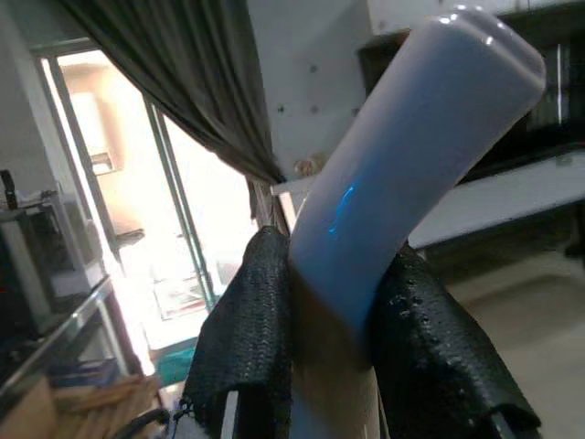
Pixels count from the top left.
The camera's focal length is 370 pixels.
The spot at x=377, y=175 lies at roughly 0.066 m from the camera.
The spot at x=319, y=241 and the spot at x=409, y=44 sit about 0.040 m from each other.
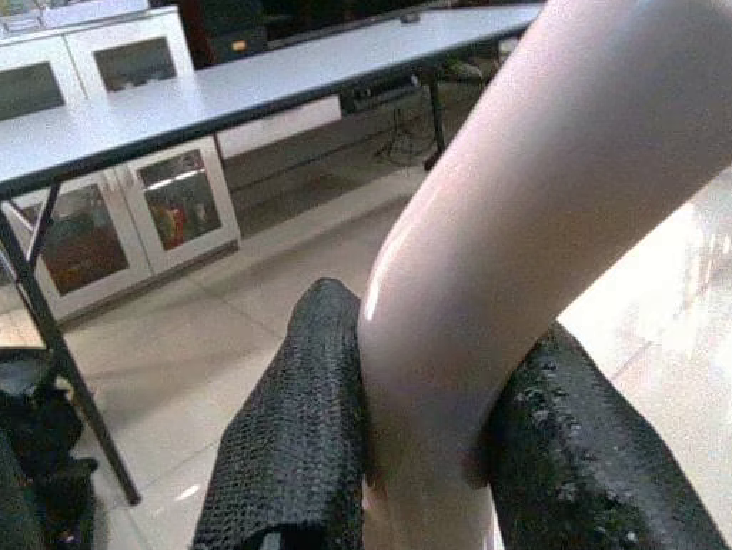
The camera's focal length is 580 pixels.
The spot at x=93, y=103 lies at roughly 1.319 m from the camera.
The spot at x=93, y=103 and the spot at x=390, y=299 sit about 1.452 m from each other.
